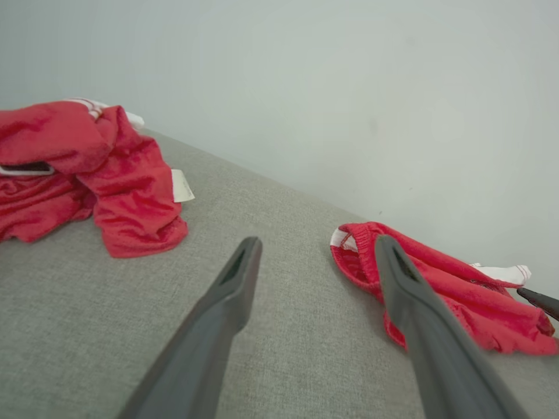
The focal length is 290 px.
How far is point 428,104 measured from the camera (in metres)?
0.54

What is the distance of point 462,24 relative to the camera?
461mm

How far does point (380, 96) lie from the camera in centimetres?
54.0

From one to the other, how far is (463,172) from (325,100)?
1.160 ft

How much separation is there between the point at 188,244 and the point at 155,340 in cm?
7.8

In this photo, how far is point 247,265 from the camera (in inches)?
3.56

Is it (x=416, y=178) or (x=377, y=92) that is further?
(x=416, y=178)

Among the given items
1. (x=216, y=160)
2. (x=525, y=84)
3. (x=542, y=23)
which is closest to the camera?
(x=216, y=160)

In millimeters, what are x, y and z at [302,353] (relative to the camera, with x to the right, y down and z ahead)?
(15, 94, 188)

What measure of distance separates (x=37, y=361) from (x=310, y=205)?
28.2 cm

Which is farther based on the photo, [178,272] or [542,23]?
[542,23]

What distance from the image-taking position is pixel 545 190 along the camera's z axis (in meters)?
0.61

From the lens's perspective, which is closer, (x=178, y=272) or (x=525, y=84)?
(x=178, y=272)

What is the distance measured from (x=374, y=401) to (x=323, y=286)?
0.294ft

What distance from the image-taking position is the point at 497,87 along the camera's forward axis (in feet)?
1.66

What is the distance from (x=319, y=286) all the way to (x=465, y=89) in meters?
0.52

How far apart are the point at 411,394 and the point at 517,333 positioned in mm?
163

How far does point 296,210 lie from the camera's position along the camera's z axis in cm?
33.5

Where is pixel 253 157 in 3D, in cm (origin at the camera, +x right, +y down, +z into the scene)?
(-5.7, -11.4, 63.9)

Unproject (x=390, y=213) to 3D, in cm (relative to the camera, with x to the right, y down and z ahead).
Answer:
(27.1, 1.1, 68.8)

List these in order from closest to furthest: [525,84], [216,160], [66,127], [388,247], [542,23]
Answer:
[388,247]
[66,127]
[216,160]
[542,23]
[525,84]

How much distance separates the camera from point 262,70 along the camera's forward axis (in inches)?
21.19

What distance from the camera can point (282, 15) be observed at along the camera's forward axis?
0.49 m
